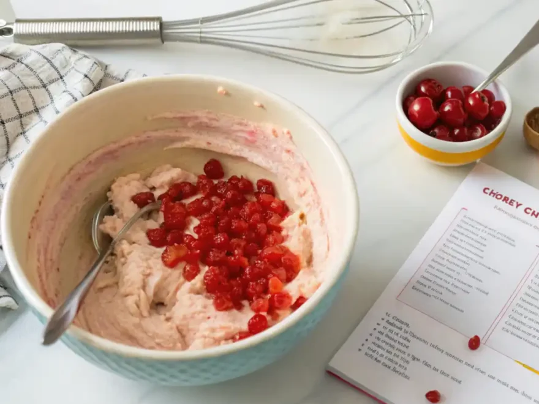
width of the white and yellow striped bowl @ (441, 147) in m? Approx. 0.096 m
